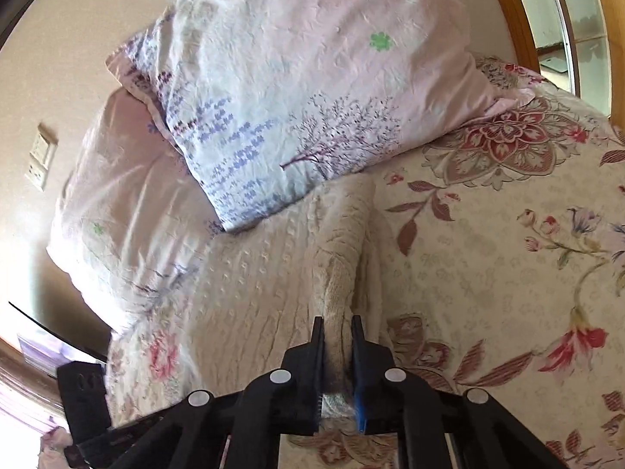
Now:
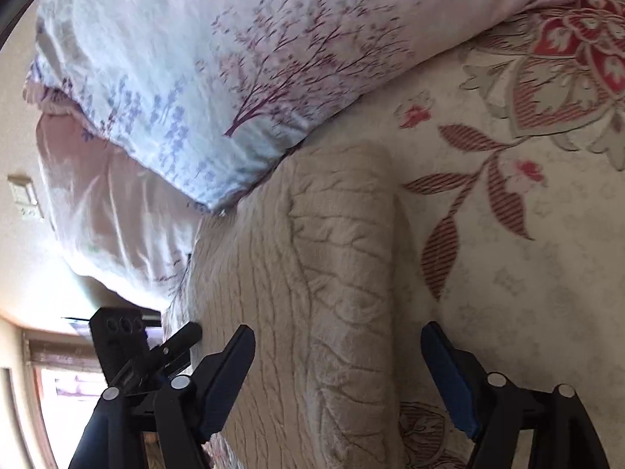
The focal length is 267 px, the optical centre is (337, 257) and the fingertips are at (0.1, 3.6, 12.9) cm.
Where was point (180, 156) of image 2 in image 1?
[237, 172]
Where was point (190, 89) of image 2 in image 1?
[276, 129]
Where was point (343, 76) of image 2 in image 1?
[364, 150]
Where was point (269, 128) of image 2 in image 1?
[310, 171]
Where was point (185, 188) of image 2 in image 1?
[221, 201]
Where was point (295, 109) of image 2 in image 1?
[331, 163]
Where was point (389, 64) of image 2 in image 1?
[388, 149]
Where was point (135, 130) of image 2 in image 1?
[210, 140]
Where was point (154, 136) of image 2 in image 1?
[224, 150]
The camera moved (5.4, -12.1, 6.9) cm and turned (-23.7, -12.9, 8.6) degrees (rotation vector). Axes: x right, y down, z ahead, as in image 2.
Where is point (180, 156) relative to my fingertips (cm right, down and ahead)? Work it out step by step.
In image 1: (237, 172)
Lens distortion: too large to triangulate
Depth: about 19.4 cm
Right of the camera: about -13.9 cm
Down from the camera: about -8.9 cm
Offset = (right, down, depth) - fingertips = (-13.9, -8.9, 19.4) - (0.1, 3.6, 12.9) = (-14.0, -12.5, 6.5) cm
Between the fingers? no
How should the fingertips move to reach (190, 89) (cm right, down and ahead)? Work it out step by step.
In image 1: (276, 129)
Lens distortion: too large to triangulate
Depth: about 13.1 cm
Right of the camera: about -9.8 cm
Down from the camera: about -11.1 cm
Offset = (right, down, depth) - fingertips = (-9.8, -11.1, 13.1) - (0.1, 3.6, 12.9) = (-9.9, -14.7, 0.2) cm
Between the fingers? no
